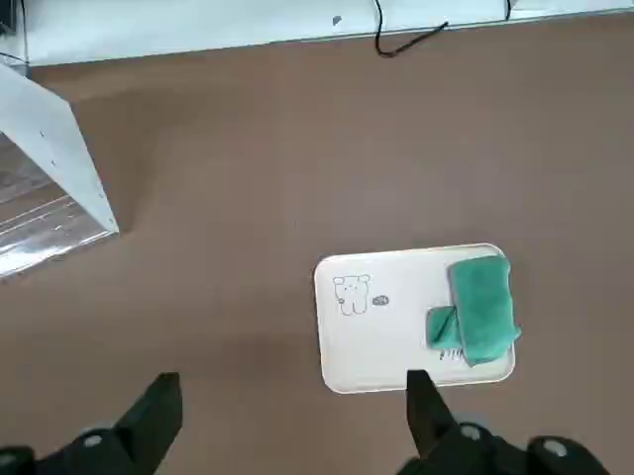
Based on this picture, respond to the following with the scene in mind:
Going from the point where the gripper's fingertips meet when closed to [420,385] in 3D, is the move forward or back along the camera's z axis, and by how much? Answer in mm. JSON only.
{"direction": "back", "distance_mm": 33}

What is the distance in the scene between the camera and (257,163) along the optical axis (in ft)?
2.074

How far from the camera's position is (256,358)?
0.623m

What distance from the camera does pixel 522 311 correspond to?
615 mm

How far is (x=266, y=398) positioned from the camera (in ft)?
2.038

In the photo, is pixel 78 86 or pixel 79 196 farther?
pixel 78 86

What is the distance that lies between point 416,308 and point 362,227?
0.158 meters

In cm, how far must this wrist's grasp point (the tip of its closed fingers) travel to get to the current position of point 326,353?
48.0

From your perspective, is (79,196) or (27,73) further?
(27,73)

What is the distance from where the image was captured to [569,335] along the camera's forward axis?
612 mm

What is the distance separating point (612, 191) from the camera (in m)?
0.617

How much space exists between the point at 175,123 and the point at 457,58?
0.479 metres

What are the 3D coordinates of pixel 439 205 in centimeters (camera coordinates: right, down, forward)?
(19.6, -5.4, 62.3)

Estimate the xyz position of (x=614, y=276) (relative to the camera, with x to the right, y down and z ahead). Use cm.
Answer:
(47.7, 6.1, 61.3)

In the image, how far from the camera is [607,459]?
604mm

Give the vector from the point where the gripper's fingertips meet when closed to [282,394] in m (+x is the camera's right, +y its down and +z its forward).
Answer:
(-0.050, 0.198, 0.465)

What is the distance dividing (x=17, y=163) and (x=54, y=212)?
10.5 centimetres

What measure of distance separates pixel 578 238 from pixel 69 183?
2.564 ft

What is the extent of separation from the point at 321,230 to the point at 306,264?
61 millimetres

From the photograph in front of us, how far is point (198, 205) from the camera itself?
633mm

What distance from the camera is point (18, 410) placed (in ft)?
2.072

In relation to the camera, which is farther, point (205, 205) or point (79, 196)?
point (205, 205)

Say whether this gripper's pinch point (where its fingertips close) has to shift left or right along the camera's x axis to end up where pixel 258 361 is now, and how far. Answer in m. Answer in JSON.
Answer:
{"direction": "left", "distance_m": 0.090}

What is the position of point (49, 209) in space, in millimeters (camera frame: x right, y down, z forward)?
(-451, -49, 636)

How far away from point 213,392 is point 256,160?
15.20 inches
